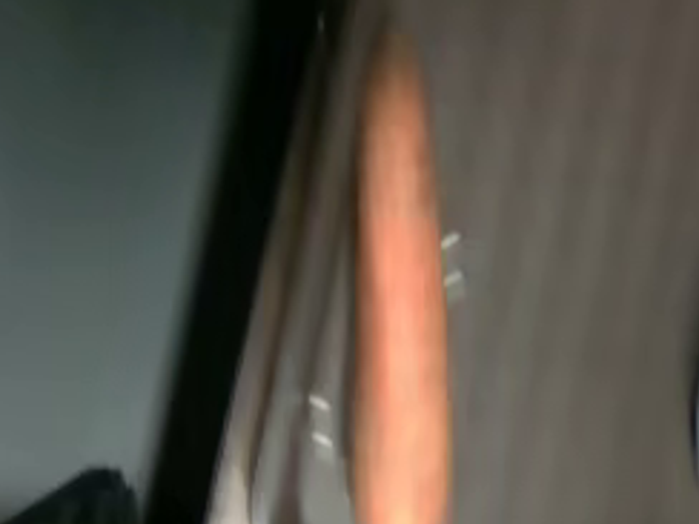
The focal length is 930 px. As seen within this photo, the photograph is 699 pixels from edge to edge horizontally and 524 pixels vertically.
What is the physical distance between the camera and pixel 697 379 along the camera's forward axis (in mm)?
290

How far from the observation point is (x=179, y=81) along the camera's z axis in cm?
22.5

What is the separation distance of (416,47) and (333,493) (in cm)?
12.3

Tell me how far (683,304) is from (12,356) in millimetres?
189

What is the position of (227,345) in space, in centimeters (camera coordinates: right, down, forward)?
(-2.9, 2.0, 24.0)

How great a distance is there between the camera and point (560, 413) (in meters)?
0.278

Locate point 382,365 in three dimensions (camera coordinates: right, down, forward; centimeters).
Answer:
(0.9, 2.5, 23.5)

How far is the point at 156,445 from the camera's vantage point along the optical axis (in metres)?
0.245

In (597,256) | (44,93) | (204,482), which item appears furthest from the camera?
(597,256)

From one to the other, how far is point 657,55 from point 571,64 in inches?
1.13

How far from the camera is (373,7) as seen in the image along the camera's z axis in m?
0.233

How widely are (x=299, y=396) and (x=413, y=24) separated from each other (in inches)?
4.00

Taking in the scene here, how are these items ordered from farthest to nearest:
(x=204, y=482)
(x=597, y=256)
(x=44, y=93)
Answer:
(x=597, y=256) → (x=204, y=482) → (x=44, y=93)

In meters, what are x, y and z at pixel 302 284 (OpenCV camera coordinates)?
(-0.011, 0.005, 0.243)

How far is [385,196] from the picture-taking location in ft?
0.758

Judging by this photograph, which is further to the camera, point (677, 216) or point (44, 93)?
point (677, 216)

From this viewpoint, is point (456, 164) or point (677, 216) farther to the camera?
point (677, 216)

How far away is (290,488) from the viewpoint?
0.255 meters

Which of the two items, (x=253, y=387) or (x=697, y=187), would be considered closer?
(x=253, y=387)

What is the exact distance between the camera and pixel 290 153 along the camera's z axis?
23.5 centimetres

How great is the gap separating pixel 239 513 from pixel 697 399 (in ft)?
0.475

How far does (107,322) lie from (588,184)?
135 mm

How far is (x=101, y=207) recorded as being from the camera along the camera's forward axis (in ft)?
0.746
